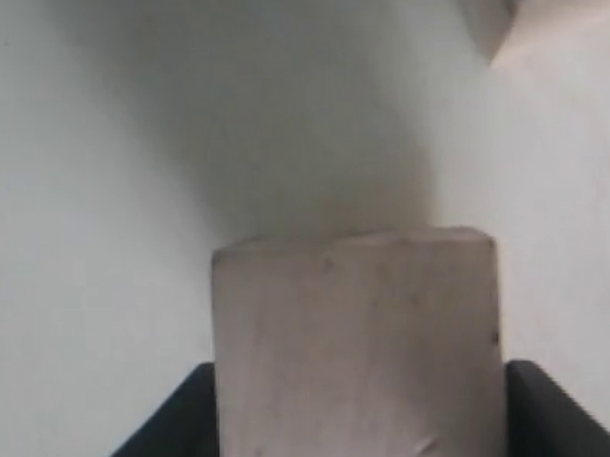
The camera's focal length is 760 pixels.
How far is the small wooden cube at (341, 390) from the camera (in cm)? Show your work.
True span ≈ 3.7 cm
Edges: (218, 397), (503, 381)
Span in pixels = √((503 − 218)² + (397 − 381)²) = 285 px
Distance = focal length × true span / span in pixels = 760 × 3.7 / 285 = 9.9 cm
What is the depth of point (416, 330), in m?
0.098
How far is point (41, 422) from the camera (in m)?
0.160
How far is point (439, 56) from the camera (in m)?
0.148
